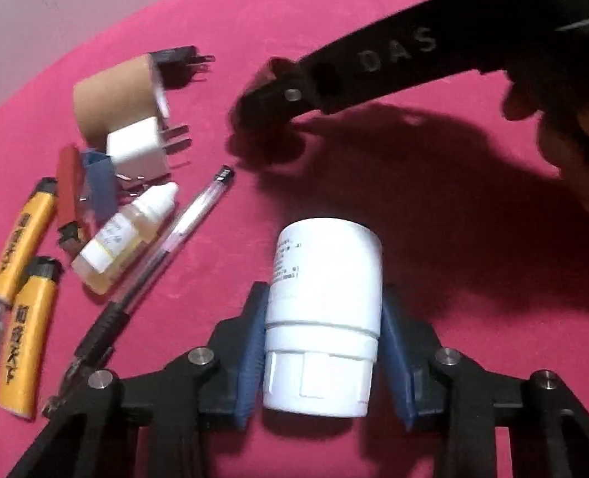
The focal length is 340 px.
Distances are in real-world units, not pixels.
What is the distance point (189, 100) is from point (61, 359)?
0.17 m

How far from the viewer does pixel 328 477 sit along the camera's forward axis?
9.5 centimetres

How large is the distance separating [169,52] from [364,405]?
25.1cm

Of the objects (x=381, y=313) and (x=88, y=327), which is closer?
(x=381, y=313)

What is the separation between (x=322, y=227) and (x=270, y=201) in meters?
0.06

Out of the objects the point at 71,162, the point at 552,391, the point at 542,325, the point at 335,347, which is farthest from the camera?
the point at 71,162

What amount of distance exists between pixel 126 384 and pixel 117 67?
164 millimetres

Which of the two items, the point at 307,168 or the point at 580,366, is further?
the point at 307,168

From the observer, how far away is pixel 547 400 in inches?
2.23

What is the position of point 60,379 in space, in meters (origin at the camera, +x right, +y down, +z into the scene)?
(-0.104, 0.064, 0.116)

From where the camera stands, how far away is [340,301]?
0.09 m

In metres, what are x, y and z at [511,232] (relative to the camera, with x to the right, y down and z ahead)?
(0.100, -0.001, 0.136)

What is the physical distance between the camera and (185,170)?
0.17 metres

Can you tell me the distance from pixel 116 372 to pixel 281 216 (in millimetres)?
100

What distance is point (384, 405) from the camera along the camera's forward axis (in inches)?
4.19

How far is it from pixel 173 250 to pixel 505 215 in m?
0.15

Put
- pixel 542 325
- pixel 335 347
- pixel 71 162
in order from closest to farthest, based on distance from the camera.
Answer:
pixel 335 347, pixel 542 325, pixel 71 162

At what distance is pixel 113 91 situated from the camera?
151mm

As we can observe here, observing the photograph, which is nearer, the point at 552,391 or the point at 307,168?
the point at 552,391

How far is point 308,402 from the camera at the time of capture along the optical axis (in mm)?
85

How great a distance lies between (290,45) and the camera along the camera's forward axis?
0.24 metres

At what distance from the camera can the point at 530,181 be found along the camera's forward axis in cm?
15.1

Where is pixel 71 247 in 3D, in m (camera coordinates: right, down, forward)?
(-0.107, 0.006, 0.139)
